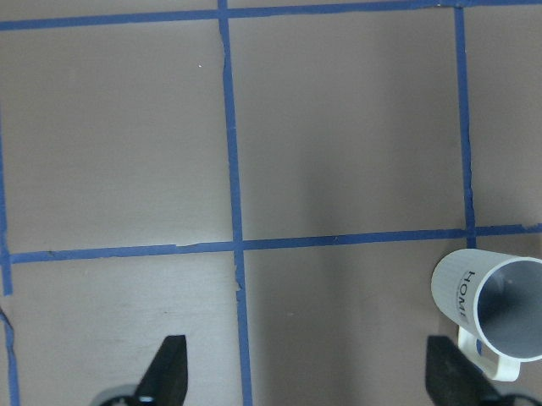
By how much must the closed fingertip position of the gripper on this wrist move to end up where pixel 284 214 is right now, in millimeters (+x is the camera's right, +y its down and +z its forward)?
(-1, -47, 242)

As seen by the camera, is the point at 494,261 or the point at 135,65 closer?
the point at 494,261

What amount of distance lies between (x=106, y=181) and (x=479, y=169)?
38.3 centimetres

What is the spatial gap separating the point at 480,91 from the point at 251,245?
0.932 feet

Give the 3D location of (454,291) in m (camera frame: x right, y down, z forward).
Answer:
(0.160, 0.077, 0.348)

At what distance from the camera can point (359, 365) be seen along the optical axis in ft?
1.32

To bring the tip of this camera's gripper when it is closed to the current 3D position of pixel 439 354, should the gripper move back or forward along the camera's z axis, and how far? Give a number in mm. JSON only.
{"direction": "back", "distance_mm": 25}

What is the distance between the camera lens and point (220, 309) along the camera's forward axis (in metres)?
0.40

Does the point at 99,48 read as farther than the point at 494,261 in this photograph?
Yes

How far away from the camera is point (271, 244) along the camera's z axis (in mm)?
402

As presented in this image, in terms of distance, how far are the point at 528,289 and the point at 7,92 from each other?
1.802 ft

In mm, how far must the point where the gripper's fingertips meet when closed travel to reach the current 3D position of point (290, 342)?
256

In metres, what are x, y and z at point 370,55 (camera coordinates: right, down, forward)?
(0.100, -0.154, 0.403)

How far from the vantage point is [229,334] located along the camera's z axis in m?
0.40

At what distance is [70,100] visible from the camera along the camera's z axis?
40.0cm

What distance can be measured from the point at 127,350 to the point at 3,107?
10.97 inches

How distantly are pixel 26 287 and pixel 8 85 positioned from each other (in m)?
0.21

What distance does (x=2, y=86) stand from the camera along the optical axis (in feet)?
1.31

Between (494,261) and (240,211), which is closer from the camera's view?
(494,261)

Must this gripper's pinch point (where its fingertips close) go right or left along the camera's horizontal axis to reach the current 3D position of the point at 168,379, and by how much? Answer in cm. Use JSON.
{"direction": "left", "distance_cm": 4.5}

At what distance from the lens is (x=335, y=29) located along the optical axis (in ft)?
1.32

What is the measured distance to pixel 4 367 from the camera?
15.71 inches

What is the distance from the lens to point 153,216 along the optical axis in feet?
1.32

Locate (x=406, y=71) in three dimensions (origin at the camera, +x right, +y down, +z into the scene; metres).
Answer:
(0.137, -0.137, 0.404)

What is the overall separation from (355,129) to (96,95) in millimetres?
266
